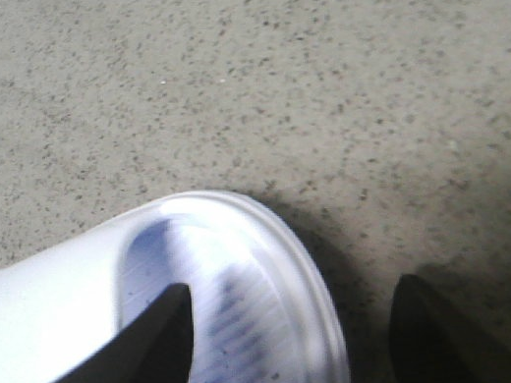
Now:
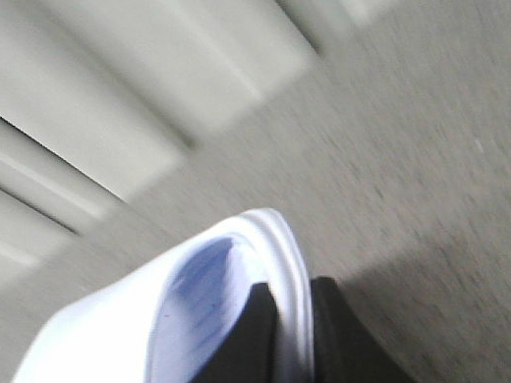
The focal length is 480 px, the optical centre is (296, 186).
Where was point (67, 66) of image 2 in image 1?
out of view
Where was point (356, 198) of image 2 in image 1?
out of view
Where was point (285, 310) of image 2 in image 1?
moved
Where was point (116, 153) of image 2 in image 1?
out of view
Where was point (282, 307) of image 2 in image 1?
moved
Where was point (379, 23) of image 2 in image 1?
out of view
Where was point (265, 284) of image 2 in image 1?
moved
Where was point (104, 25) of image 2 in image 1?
out of view
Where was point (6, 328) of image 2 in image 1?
out of view
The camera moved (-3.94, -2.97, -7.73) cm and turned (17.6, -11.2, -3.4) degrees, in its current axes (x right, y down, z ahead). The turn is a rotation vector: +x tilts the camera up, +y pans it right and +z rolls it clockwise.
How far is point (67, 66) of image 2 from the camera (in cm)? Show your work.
Match in image 1: out of view, so can't triangulate
Depth ≈ 42.9 cm
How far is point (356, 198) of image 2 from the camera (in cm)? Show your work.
Match in image 1: out of view, so can't triangulate
Depth ≈ 32.0 cm
